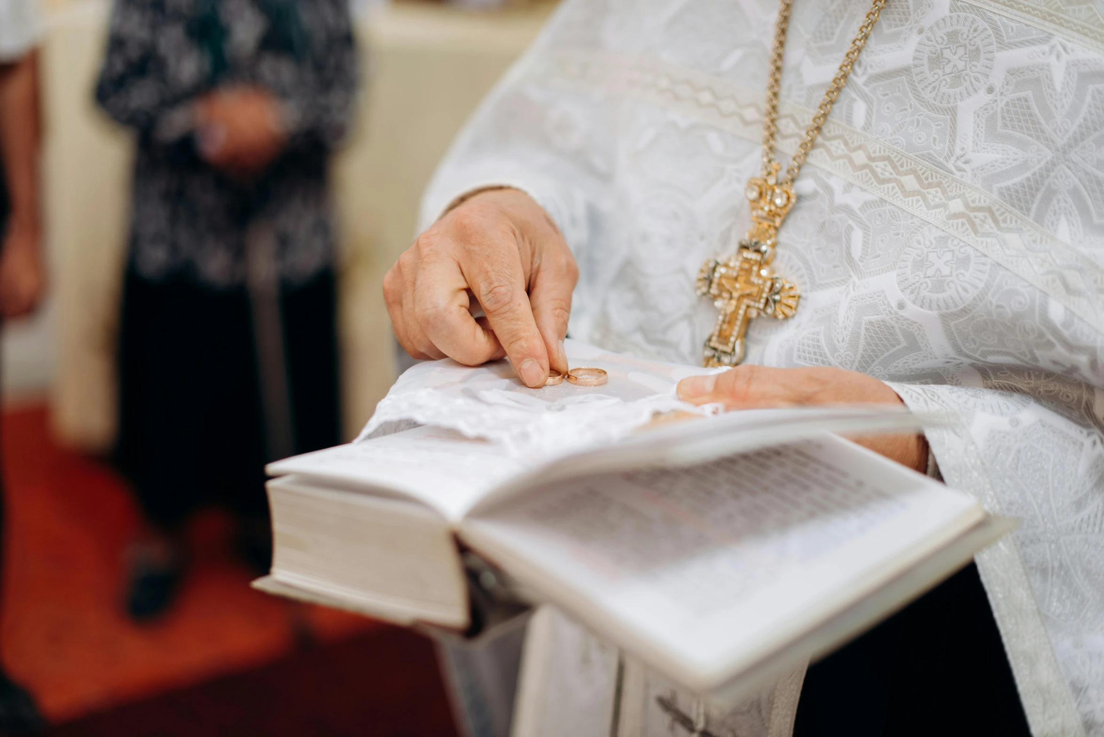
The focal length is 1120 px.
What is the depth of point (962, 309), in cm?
70.9
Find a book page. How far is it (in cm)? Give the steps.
Location: (723, 546)
Opposite edges: (480, 551), (979, 515)
Size in pixels = √((979 − 480)² + (551 − 515)²) = 500 px
Physical size ≈ 25.2 cm
Distance = focal length × physical size / size in pixels = 1120 × 25.2 / 500 = 56.4 cm
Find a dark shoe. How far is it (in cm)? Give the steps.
Location: (152, 588)
Opposite edges: (133, 619), (169, 563)
Size in pixels = √((169 − 133)² + (619 − 563)²) = 67 px
Physical size ≈ 11.2 cm
Distance = focal length × physical size / size in pixels = 1120 × 11.2 / 67 = 187.2 cm
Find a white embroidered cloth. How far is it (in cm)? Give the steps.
Location: (540, 406)
Opposite edges: (378, 406), (716, 406)
Size in pixels = 716 − 378 = 338 px
Physical size ≈ 20.1 cm
Distance = focal length × physical size / size in pixels = 1120 × 20.1 / 338 = 66.6 cm
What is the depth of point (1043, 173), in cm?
70.1
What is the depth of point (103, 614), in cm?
183.1
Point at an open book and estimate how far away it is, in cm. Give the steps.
Location: (622, 515)
Opposite edges: (268, 488), (1003, 532)
Size in pixels = √((1003 − 268)² + (532 − 488)²) = 736 px
Physical size ≈ 37.9 cm
Distance = focal length × physical size / size in pixels = 1120 × 37.9 / 736 = 57.7 cm
